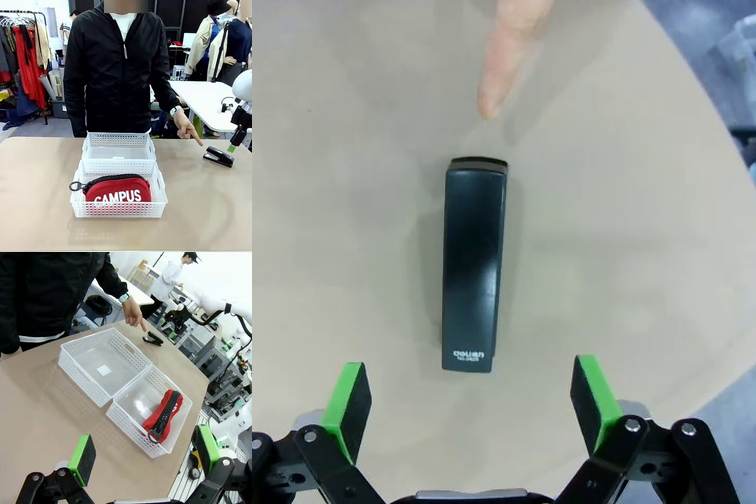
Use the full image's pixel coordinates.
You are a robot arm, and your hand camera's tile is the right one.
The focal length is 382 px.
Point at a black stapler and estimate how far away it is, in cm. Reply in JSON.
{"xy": [472, 278], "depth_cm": 18.3}
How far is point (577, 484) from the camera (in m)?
0.073
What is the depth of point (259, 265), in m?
0.239
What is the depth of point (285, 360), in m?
0.251
